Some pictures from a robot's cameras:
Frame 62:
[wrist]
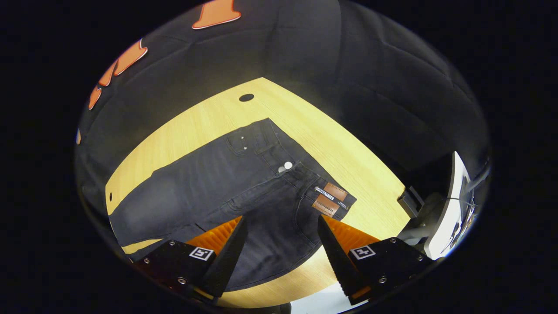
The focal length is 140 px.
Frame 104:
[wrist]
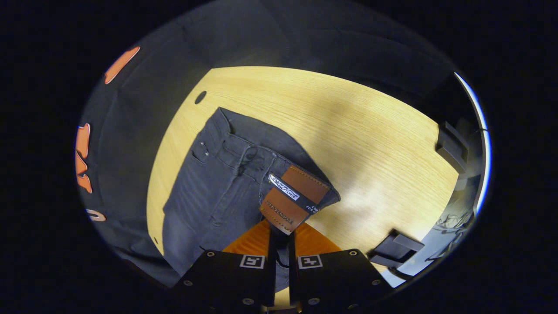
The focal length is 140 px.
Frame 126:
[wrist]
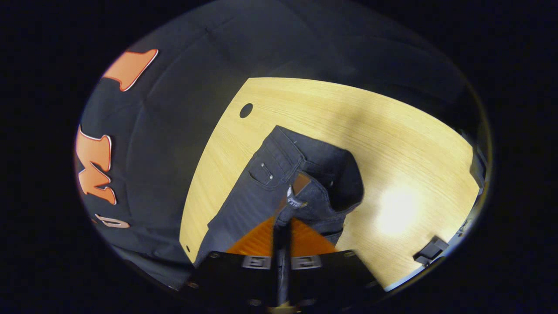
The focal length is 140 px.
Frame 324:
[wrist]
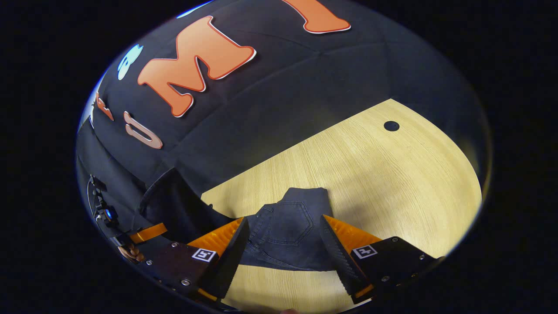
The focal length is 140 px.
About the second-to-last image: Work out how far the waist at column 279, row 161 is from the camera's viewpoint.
0.248 m
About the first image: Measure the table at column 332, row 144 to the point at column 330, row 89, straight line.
0.518 m
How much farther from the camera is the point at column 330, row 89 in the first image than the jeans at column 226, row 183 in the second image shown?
0.421 m
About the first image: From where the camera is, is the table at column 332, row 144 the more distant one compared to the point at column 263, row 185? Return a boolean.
true
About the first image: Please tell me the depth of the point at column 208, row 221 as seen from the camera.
0.204 m
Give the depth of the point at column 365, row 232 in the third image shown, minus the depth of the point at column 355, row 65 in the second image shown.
-0.325 m
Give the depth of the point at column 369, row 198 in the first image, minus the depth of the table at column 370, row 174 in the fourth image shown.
-0.052 m
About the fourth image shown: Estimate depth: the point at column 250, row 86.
0.328 m
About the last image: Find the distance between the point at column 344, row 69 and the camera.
0.299 m
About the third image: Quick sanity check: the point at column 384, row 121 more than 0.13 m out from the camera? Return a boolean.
true
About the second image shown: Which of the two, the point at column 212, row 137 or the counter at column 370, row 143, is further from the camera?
the point at column 212, row 137
